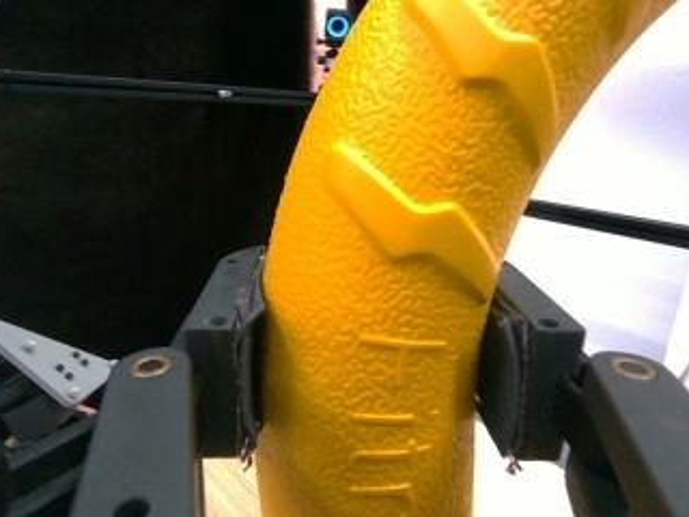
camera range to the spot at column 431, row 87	2.4 inches
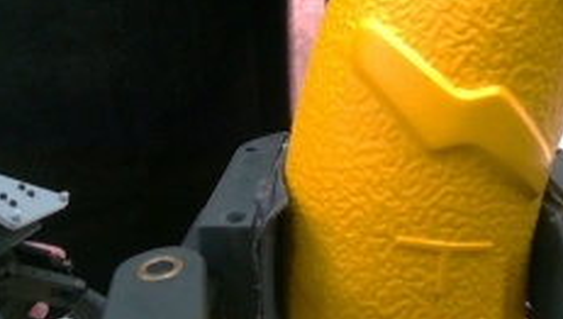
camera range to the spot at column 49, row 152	48.6 inches
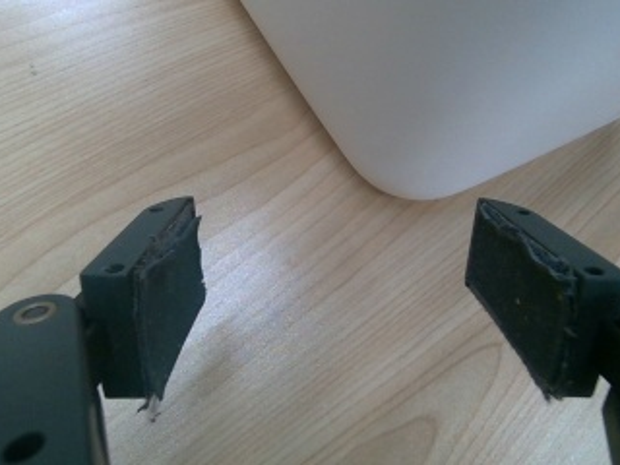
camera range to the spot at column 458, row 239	6.9 inches
